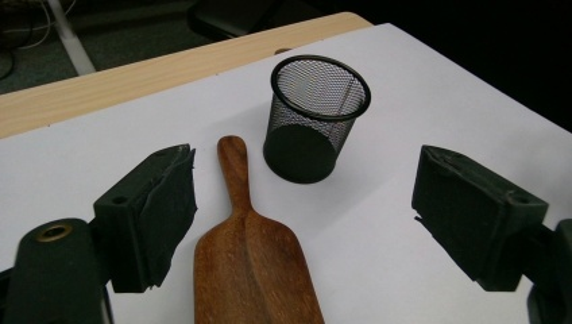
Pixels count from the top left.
The true width of the cup at column 323, row 95 is 8cm.
The true width of the handle at column 231, row 147 is 2cm.
Measured end to end, the cup at column 323, row 95 is approximately 13cm.
From the viewpoint of this photo, the cup at column 323, row 95 is 31cm away.
